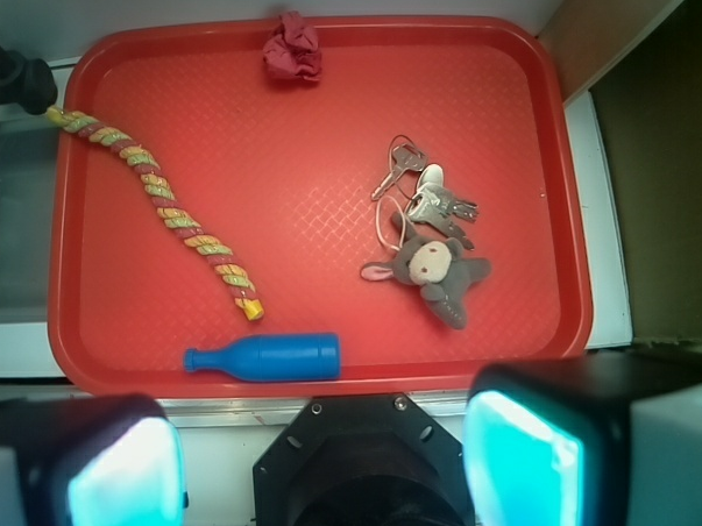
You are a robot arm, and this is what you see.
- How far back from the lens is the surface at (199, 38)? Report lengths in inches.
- Looks like 11.7 inches.
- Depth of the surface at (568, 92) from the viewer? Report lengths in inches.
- Its depth is about 12.2 inches.
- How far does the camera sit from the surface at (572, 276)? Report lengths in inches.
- 11.8 inches from the camera.
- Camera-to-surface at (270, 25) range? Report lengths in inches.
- 11.8 inches.
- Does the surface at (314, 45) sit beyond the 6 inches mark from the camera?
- yes
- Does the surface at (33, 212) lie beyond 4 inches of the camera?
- yes
